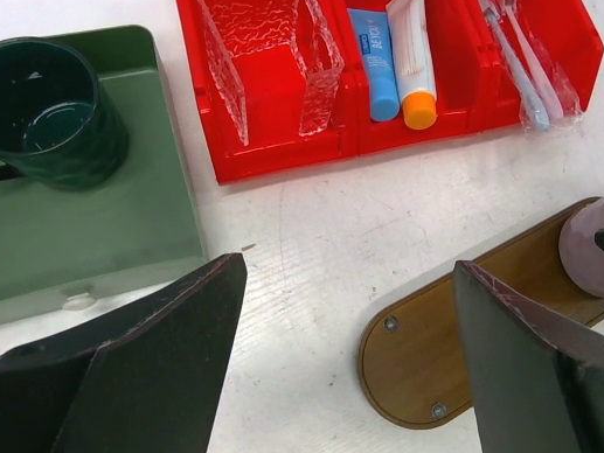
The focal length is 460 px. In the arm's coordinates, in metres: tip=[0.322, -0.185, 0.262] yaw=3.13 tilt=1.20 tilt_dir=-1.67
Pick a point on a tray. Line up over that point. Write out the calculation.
Tray: at (116, 238)
Where the gripper would land: (299, 324)
Gap right in the picture ≈ -0.151 m
Gap up in the picture ≈ 0.063 m
Picture right, in the arm's axes = (cos(yaw), sin(yaw)) = (cos(3.13), sin(3.13)) = (-1.000, 0.012)
Picture up, in the arm's axes = (-sin(yaw), cos(yaw)) = (-0.012, -1.000)
Move = gap right × picture right + gap up × picture up = -0.151 × (-1.000, 0.012) + 0.063 × (-0.012, -1.000) = (0.150, -0.065) m
New position = tip + move = (0.322, -0.185) + (0.150, -0.065) = (0.472, -0.250) m
Distance to move = √(0.150² + (-0.065)²) = 0.163 m
Lined up already (within 0.02 m)? 0.163 ≥ 0.02, so no
